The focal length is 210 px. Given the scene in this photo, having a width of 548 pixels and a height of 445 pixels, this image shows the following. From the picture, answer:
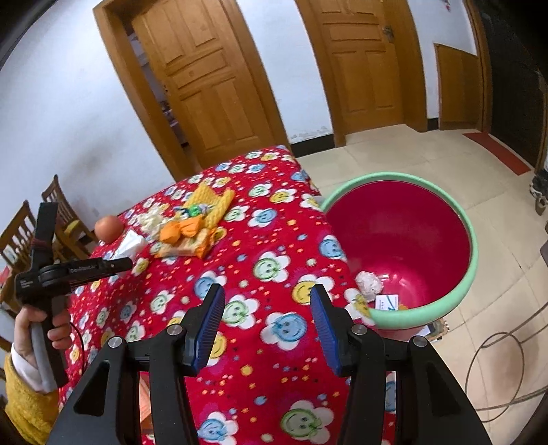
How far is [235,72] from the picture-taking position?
1.23m

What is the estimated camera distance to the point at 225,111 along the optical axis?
150.1 cm

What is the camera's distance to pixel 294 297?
0.622 ft

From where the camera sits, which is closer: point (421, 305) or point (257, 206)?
point (257, 206)

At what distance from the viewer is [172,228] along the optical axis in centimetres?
26.2

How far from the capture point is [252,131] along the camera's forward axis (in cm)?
160.6

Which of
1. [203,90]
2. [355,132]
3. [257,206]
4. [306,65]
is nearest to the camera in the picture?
[257,206]

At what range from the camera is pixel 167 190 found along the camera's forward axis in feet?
1.58

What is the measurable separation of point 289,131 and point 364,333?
1577mm

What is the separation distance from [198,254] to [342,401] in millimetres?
223

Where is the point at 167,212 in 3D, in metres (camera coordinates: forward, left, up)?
(0.394, 0.207, 0.045)

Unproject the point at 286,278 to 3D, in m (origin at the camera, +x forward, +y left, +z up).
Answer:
(0.207, -0.017, -0.044)

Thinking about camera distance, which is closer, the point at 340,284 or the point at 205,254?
the point at 340,284

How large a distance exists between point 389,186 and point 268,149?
0.903ft

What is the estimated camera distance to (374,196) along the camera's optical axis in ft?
1.05

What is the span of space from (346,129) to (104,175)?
2.22 meters

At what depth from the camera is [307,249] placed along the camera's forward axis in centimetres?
22.3

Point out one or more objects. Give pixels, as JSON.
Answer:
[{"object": "bin", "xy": [474, 246]}]
